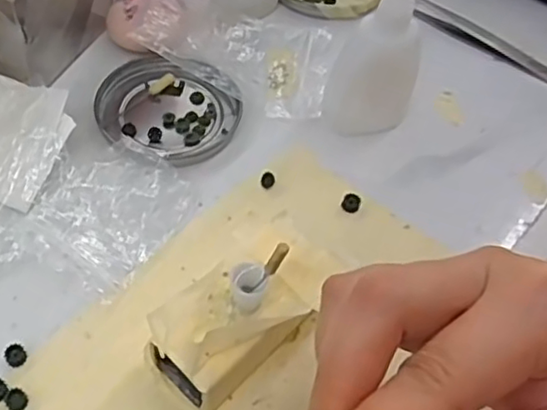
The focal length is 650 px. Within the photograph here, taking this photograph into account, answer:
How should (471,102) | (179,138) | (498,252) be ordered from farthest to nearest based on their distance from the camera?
(471,102) > (179,138) > (498,252)

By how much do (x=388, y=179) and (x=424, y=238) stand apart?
0.038m

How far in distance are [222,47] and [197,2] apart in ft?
0.120

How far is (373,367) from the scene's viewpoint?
0.603ft

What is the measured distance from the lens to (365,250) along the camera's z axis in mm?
322

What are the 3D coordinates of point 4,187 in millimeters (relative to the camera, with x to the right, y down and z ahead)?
(-130, -8, 299)

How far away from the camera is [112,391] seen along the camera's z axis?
26.3 cm

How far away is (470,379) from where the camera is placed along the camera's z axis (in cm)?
17.7

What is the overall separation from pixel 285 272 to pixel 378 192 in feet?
0.308

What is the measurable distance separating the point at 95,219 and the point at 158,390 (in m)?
0.086

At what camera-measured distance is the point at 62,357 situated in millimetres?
270

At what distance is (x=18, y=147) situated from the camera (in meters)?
0.305

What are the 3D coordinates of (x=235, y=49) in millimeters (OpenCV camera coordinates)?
(-23, -92, 383)

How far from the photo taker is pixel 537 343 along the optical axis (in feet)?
0.601

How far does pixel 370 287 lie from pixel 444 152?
199 millimetres

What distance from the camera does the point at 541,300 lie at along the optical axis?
188 mm

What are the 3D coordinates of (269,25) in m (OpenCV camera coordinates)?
(-0.003, -0.112, 0.406)

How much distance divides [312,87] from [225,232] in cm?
10.5

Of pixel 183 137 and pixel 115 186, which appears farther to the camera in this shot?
pixel 183 137

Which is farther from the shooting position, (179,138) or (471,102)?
(471,102)

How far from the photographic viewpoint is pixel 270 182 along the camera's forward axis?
1.099 feet

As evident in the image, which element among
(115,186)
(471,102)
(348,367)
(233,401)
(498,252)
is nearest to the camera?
(348,367)
